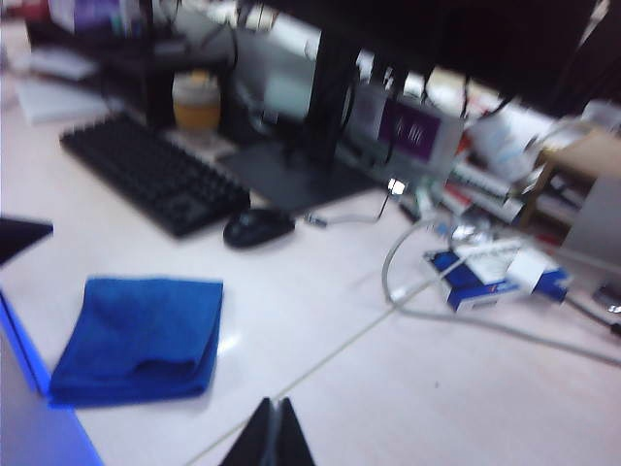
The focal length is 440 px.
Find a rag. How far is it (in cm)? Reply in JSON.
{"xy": [142, 336], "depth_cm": 45.1}
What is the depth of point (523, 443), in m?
0.43
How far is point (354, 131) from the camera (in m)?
0.82
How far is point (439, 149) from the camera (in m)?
0.72
